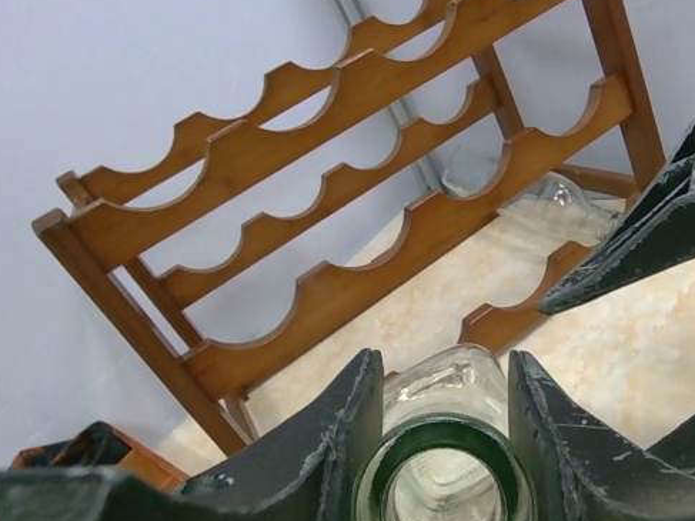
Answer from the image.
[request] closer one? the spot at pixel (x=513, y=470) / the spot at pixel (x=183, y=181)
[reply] the spot at pixel (x=513, y=470)
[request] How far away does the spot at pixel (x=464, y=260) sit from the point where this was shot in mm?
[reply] 669 mm
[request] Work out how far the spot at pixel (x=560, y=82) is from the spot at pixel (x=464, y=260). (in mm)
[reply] 238 mm
